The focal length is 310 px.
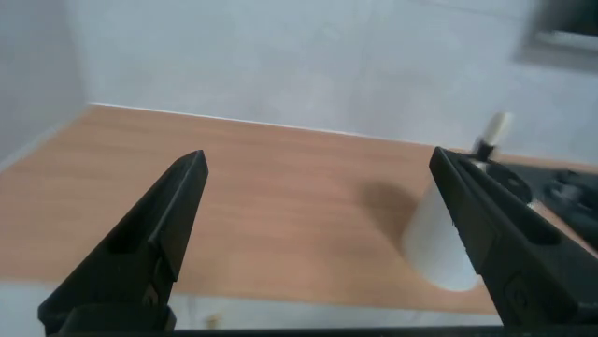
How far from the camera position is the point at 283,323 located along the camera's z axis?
504 mm

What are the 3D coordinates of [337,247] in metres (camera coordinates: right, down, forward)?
(0.077, 0.142, 0.575)

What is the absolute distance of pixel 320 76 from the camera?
88.9 cm

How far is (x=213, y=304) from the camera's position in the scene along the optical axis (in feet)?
1.557

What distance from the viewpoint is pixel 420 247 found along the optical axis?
55.7 centimetres

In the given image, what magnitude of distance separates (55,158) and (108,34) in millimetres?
368

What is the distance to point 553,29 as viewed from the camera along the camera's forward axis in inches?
32.55

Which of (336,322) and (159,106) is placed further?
(159,106)

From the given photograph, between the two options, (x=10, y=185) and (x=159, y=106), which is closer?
(x=10, y=185)

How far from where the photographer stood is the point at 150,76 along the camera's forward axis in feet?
2.857

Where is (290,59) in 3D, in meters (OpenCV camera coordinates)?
(-0.021, -0.322, 0.856)

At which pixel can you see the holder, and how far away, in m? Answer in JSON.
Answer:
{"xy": [439, 234], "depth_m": 0.508}

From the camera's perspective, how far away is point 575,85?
94.2 cm

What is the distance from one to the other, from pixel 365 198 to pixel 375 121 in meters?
0.368

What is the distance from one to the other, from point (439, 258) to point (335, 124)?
574mm

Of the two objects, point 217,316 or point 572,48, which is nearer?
point 217,316

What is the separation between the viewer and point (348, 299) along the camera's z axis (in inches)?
19.23

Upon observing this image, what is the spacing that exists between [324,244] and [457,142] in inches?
29.19
